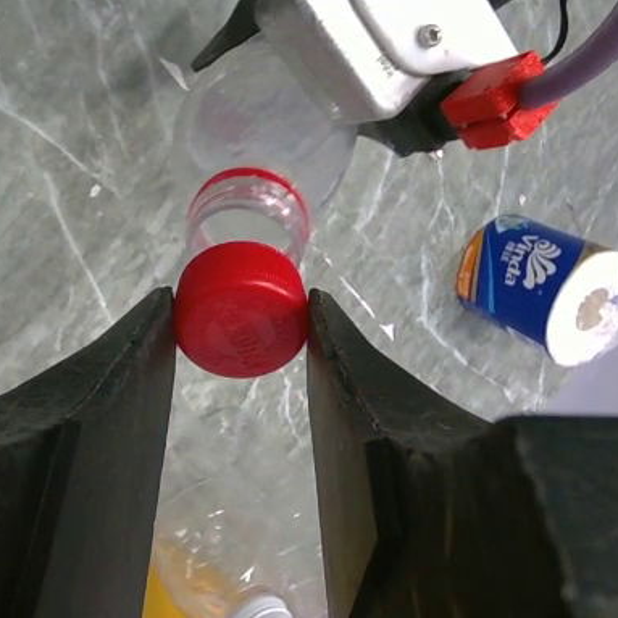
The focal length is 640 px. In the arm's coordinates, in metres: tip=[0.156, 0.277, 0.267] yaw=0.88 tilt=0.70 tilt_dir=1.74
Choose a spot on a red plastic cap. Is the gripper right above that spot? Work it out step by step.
Red plastic cap: pixel (241, 299)
Spot straight below the gripper: (239, 306)
Gap right in the image ≈ -0.006 m
Gap up in the image ≈ 0.008 m
Image right, in the arm's axes = (cos(yaw), sin(yaw)) = (cos(0.88), sin(0.88)) = (0.637, 0.771)
Image up, in the arm's axes = (-sin(yaw), cos(yaw)) = (-0.771, 0.637)
Move = gap right × image right + gap up × image up = -0.006 × (0.637, 0.771) + 0.008 × (-0.771, 0.637) = (-0.010, 0.000) m
Target = tip + move = (0.156, 0.277) + (-0.010, 0.000) = (0.146, 0.277) m
Length of the move = √((-0.010)² + 0.000²) = 0.010 m
Lined up (within 0.02 m)? 0.010 < 0.02, so yes
